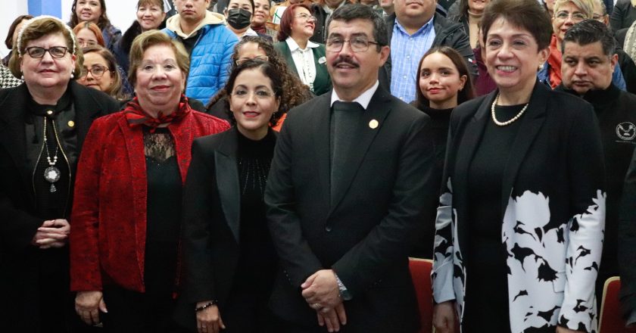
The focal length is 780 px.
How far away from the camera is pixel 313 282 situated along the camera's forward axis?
285cm

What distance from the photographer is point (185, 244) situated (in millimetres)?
3340

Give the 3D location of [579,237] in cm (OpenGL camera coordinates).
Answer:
(91, -25, -272)

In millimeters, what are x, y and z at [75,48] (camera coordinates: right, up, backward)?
(-1235, 599, -3953)

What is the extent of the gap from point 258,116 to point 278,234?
0.63 meters

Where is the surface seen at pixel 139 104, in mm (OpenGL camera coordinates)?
(-833, 288, -3627)

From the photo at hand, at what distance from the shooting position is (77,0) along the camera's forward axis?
6.94 m

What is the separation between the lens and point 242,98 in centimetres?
342

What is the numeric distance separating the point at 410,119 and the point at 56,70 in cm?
184

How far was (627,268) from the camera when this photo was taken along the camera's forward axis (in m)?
2.79

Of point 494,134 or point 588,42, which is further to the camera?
point 588,42

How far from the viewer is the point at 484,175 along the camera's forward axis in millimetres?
2871

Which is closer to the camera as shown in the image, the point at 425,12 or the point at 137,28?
the point at 425,12

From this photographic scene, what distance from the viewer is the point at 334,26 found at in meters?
3.07

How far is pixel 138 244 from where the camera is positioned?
344 centimetres

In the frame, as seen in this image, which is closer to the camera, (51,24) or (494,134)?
(494,134)

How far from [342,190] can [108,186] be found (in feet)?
3.87

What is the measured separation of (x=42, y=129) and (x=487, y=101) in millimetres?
2129

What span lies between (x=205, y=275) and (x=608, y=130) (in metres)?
2.05

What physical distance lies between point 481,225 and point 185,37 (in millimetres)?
3615

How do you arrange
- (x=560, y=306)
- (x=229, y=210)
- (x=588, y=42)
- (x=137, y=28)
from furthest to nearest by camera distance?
(x=137, y=28)
(x=588, y=42)
(x=229, y=210)
(x=560, y=306)

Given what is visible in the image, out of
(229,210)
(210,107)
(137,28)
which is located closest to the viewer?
(229,210)

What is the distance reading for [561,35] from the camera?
17.3ft
